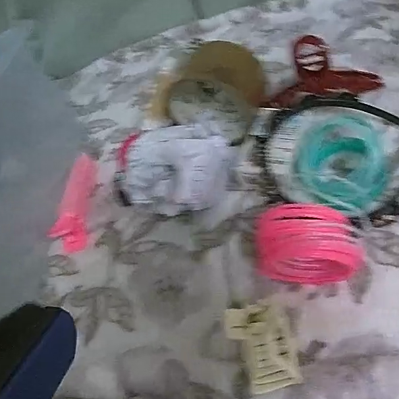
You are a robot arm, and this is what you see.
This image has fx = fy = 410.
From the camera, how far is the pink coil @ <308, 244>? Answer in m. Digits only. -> 0.233
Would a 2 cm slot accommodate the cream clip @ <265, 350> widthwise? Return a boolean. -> False
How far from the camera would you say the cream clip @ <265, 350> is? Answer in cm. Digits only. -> 23.5
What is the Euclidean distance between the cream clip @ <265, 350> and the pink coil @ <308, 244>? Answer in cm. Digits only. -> 7.1
